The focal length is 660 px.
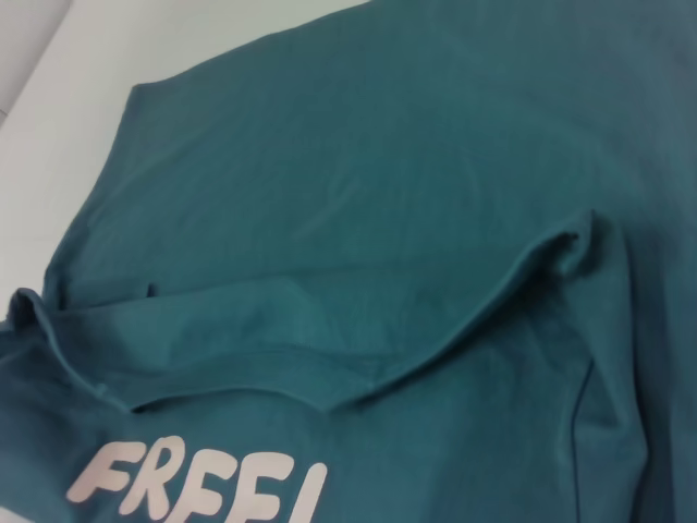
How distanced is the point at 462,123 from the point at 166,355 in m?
0.247

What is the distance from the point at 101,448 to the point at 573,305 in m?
0.310

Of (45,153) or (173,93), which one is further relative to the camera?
(45,153)

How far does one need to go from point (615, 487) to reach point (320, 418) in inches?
5.99

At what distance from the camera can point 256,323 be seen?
41.5 centimetres

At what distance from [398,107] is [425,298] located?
160 millimetres

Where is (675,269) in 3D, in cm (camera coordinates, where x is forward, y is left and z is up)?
(29.1, -14.0, -0.3)

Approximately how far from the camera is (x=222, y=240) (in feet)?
1.577

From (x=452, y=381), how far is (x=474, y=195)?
0.371ft

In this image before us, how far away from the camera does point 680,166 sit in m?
0.316

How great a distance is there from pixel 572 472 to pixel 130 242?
40.5 centimetres

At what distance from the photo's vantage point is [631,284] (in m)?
0.298

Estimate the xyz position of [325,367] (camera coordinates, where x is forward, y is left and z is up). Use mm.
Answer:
(367, 17, -58)

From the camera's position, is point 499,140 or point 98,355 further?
point 98,355

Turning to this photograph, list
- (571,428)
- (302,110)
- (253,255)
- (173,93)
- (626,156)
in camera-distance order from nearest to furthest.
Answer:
(571,428)
(626,156)
(253,255)
(302,110)
(173,93)

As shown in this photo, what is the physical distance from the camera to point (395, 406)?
329 millimetres

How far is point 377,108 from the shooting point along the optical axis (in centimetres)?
46.4

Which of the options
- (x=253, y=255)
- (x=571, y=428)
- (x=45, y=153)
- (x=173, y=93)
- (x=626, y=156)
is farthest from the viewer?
(x=45, y=153)

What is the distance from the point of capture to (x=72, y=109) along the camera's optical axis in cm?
76.9

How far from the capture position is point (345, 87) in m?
0.498

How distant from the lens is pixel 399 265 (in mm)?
377

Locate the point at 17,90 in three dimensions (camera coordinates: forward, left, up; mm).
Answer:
(901, 456, 234)

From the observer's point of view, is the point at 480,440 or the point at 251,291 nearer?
the point at 480,440
